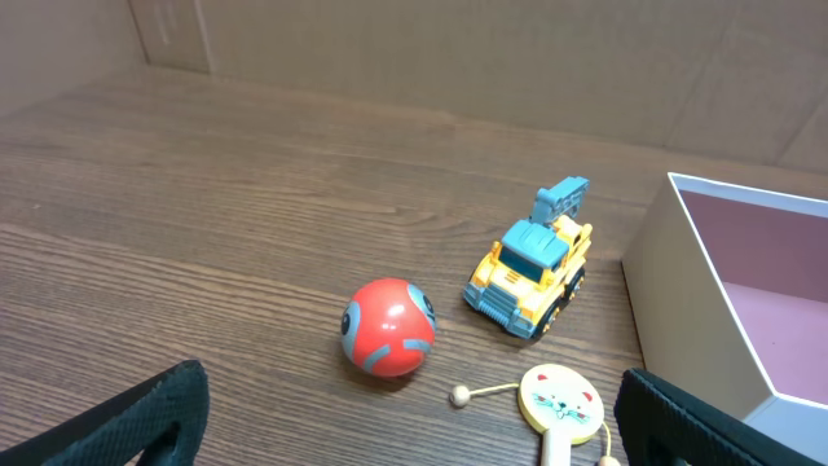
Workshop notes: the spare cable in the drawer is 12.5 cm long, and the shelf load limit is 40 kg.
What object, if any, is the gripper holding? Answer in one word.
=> Nothing
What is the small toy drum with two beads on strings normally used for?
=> It is twisted back and forth so that the beads strike it and make a rattling sound.
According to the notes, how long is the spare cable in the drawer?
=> The spare cable in the drawer is 12.5 cm long.
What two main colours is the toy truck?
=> Yellow and blue
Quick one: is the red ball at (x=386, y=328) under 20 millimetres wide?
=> No.
